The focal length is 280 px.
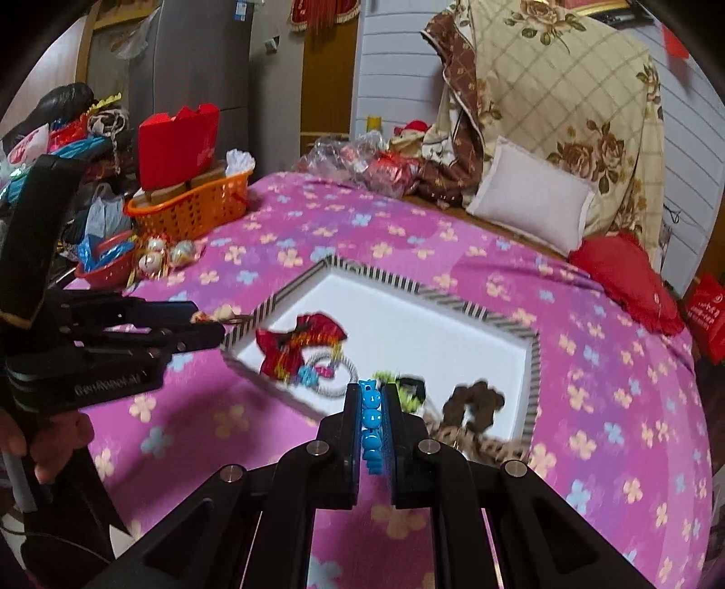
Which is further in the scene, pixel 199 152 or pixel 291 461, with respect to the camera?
pixel 199 152

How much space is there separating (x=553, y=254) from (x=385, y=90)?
1.001 metres

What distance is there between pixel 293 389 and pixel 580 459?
1.124 ft

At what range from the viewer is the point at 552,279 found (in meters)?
0.500

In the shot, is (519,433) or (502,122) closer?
(519,433)

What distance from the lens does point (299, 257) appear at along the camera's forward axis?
1.547ft

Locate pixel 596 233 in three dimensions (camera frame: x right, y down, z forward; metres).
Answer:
(0.826, -0.318, 0.704)

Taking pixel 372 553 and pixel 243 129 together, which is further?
pixel 243 129

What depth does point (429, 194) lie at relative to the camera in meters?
0.875

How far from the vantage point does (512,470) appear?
61mm

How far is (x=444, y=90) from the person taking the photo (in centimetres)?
75.8

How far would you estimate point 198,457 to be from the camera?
0.213 m

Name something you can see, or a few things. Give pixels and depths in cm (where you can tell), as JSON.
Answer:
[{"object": "tray", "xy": [475, 312], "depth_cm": 35.7}, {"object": "leopard-print scrunchie", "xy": [480, 446], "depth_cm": 21.3}, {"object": "blue bead bracelet", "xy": [372, 435]}]

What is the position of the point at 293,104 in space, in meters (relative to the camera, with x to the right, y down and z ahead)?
(-0.398, -1.213, 1.172)

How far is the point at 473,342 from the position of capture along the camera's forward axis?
0.351 m

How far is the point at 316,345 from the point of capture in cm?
33.0

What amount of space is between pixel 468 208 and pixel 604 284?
1.676ft

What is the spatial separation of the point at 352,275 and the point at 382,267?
6.6cm
